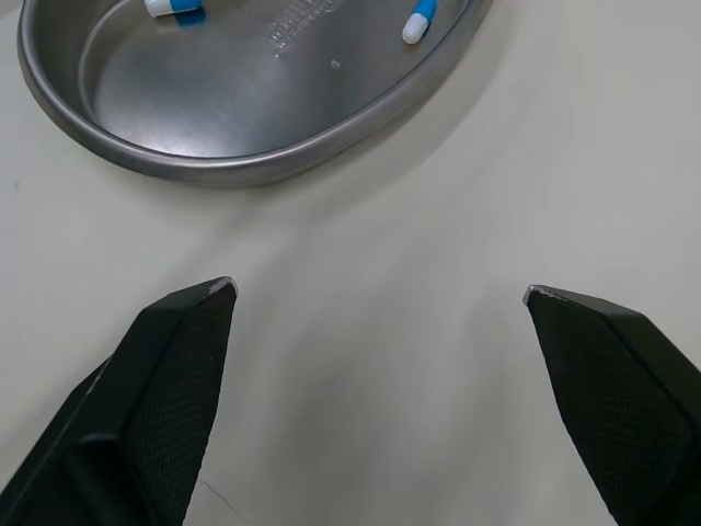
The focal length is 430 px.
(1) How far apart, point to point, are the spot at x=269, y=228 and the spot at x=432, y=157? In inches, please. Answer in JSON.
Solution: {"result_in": 2.4}
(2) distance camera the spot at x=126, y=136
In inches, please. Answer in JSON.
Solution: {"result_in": 5.6}
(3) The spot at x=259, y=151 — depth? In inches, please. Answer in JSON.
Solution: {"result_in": 5.6}
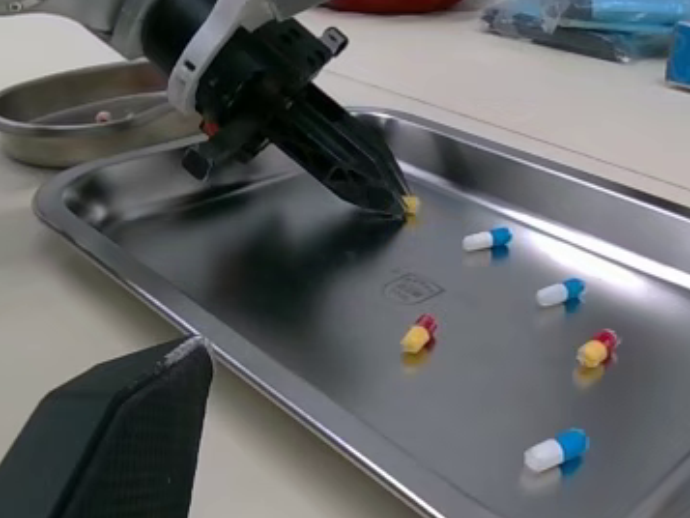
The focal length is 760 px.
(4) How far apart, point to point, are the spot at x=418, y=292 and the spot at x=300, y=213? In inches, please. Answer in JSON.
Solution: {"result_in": 3.6}
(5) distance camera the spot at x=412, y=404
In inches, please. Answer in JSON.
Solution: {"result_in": 9.6}
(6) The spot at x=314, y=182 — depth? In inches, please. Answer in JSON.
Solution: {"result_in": 16.2}
